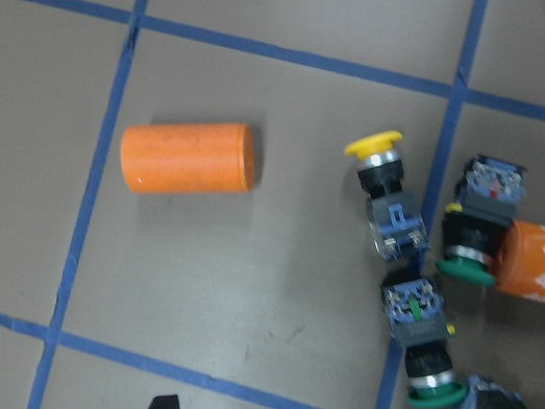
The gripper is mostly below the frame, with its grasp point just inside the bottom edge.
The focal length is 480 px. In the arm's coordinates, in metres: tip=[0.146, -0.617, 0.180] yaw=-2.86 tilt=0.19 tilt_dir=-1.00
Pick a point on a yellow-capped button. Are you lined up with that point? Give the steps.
Yellow-capped button: pixel (378, 176)
Where the gripper would land: (321, 330)
Gap right in the image ≈ 0.040 m
Gap up in the image ≈ 0.101 m
Image right, in the arm's axes = (cos(yaw), sin(yaw)) = (cos(-2.86), sin(-2.86)) = (-0.961, -0.278)
Image up, in the arm's axes = (-sin(yaw), cos(yaw)) = (0.278, -0.961)
Move = gap right × image right + gap up × image up = 0.040 × (-0.961, -0.278) + 0.101 × (0.278, -0.961) = (-0.010, -0.108) m
Goal = tip + move = (0.146, -0.617) + (-0.010, -0.108) = (0.136, -0.725) m
Distance to move = √((-0.010)² + (-0.108)²) = 0.108 m
Lined up (within 0.02 m)? 0.108 ≥ 0.02, so no
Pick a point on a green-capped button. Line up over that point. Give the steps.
Green-capped button: pixel (477, 234)
Where the gripper would land: (321, 330)
Gap right in the image ≈ 0.101 m
Gap up in the image ≈ 0.064 m
Image right, in the arm's axes = (cos(yaw), sin(yaw)) = (cos(-2.86), sin(-2.86)) = (-0.961, -0.278)
Image up, in the arm's axes = (-sin(yaw), cos(yaw)) = (0.278, -0.961)
Move = gap right × image right + gap up × image up = 0.101 × (-0.961, -0.278) + 0.064 × (0.278, -0.961) = (-0.079, -0.090) m
Goal = tip + move = (0.146, -0.617) + (-0.079, -0.090) = (0.067, -0.707) m
Distance to move = √((-0.079)² + (-0.090)²) = 0.120 m
Lined up already (within 0.02 m)? 0.120 ≥ 0.02, so no
